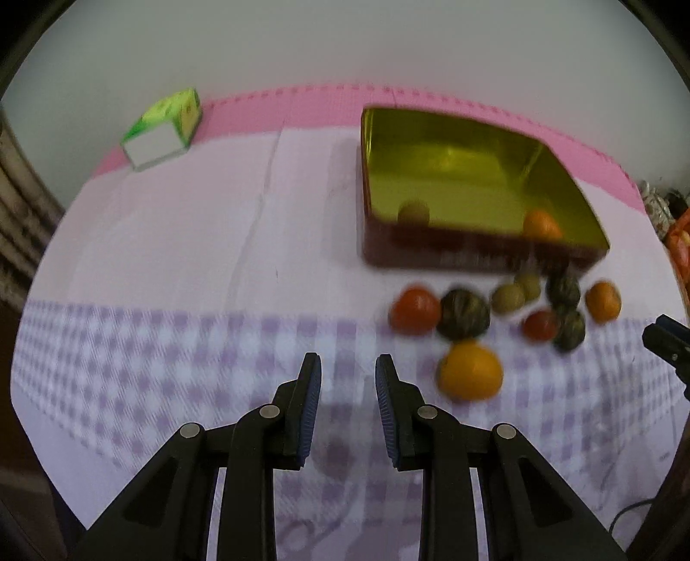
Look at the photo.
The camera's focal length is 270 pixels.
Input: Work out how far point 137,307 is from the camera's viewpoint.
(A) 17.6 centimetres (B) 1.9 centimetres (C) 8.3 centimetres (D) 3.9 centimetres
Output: A
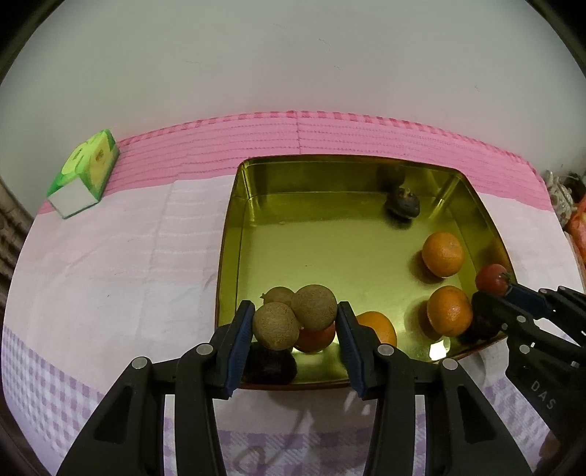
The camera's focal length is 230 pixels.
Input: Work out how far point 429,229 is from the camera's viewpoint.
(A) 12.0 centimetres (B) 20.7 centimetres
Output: B
